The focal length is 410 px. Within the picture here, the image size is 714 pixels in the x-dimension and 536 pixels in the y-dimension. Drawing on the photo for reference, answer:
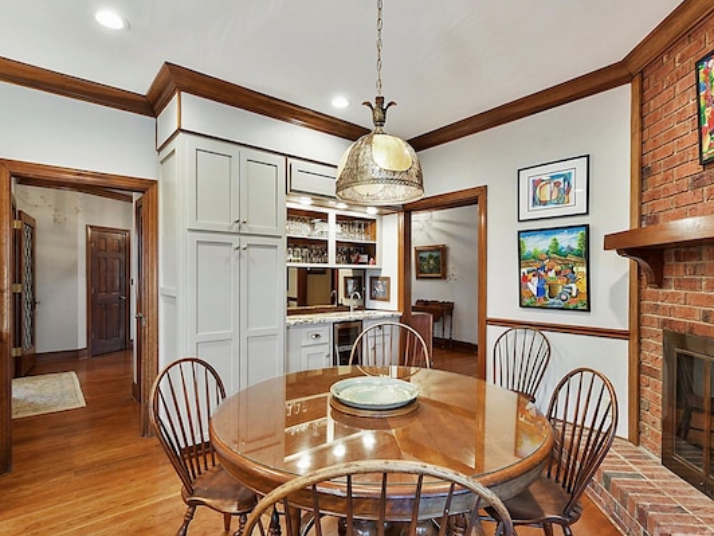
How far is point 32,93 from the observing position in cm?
287

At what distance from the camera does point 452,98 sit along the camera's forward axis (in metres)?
3.24

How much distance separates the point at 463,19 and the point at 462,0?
16 centimetres

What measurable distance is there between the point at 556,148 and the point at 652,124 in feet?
2.10

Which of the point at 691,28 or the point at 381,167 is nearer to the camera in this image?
the point at 381,167

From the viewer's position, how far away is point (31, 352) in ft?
18.1

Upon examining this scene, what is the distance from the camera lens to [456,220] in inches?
290

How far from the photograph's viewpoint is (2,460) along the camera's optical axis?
2.63m

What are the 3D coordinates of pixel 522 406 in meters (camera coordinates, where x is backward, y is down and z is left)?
(-1.69, 0.58, -0.69)

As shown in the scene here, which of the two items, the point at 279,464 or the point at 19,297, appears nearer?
the point at 279,464

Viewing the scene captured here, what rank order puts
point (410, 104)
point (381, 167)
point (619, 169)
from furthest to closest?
point (410, 104) → point (619, 169) → point (381, 167)

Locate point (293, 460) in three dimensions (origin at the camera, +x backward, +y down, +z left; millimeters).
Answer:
(-1191, 566, 187)

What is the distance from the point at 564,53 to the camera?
8.48 ft

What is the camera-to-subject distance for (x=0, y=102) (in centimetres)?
277

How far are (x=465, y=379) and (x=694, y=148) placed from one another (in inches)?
68.6

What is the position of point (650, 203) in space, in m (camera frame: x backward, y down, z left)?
(-2.56, -0.40, -1.83)

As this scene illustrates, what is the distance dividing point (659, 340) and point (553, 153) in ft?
4.90

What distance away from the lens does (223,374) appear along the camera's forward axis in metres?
3.01

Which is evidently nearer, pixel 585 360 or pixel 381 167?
pixel 381 167

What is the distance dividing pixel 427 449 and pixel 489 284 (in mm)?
2478

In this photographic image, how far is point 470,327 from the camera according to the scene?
23.6ft

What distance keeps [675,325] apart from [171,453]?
8.68 ft

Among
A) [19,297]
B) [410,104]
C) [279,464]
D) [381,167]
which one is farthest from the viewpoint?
[19,297]
